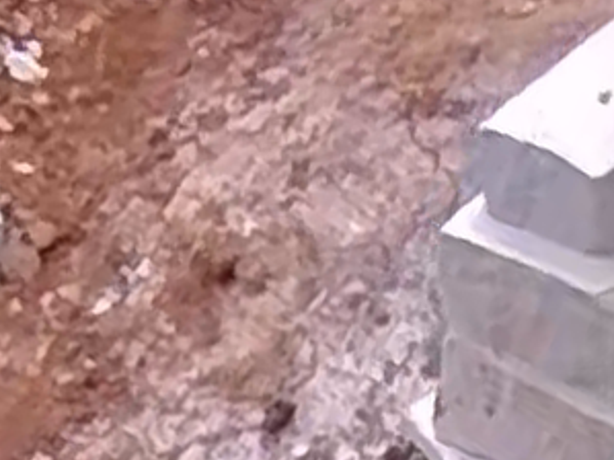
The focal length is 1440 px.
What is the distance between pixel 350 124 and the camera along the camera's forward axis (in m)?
1.491

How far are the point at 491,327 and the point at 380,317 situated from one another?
0.242 metres

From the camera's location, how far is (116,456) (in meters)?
1.261

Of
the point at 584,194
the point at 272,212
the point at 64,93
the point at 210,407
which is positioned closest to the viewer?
the point at 584,194

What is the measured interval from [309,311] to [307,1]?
0.553 m

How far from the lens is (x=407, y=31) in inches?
62.25

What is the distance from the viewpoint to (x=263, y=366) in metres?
1.283

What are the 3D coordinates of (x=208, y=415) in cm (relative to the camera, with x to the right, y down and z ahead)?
(-8.5, 16.2, 126.8)

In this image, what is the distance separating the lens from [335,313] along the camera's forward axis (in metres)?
1.308

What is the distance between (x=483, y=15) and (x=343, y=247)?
1.161 ft

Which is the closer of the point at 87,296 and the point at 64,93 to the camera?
the point at 87,296

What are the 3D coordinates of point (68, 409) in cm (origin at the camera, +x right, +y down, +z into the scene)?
(-21.0, 15.9, 130.8)

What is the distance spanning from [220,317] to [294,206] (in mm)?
144

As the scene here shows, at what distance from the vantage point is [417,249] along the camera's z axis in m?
1.339

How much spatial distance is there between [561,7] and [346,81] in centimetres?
24.3

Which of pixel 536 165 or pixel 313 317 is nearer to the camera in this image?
pixel 536 165

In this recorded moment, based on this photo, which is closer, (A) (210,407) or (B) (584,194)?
(B) (584,194)

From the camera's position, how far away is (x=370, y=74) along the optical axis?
1.541 metres

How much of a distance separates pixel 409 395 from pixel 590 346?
263 mm

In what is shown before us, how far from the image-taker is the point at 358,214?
1.373 m

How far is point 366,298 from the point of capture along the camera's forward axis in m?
1.310

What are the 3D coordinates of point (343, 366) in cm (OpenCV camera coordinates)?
(3.3, 12.1, 127.5)

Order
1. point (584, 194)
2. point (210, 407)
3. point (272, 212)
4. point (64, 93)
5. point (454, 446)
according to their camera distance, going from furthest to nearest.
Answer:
point (64, 93), point (272, 212), point (210, 407), point (454, 446), point (584, 194)
